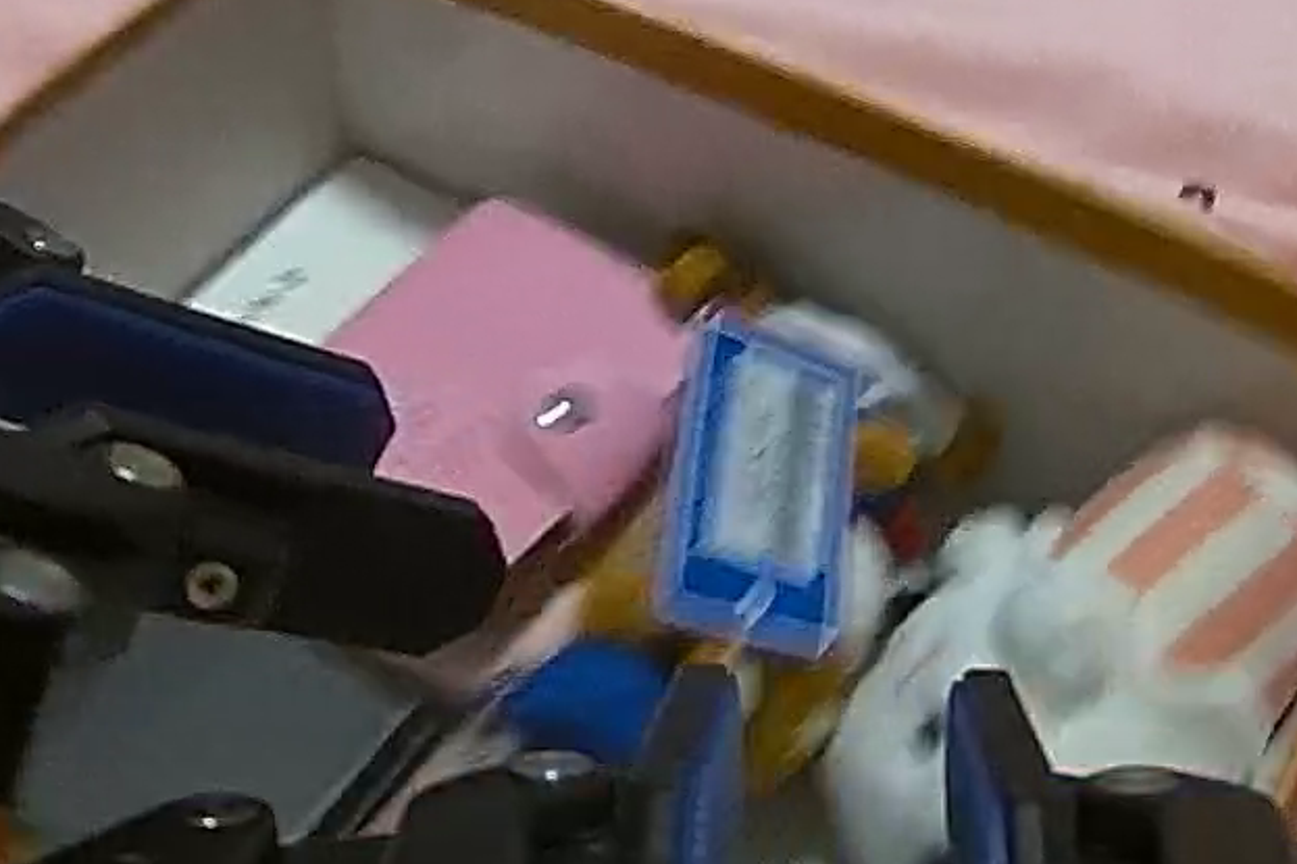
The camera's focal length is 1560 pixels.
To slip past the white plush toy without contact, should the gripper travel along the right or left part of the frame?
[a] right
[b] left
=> [b] left
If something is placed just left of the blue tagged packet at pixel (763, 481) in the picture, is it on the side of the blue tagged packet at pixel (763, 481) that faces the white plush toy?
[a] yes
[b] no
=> [b] no
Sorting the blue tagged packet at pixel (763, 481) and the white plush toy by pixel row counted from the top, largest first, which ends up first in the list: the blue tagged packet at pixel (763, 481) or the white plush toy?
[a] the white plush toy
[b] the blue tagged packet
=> [a] the white plush toy
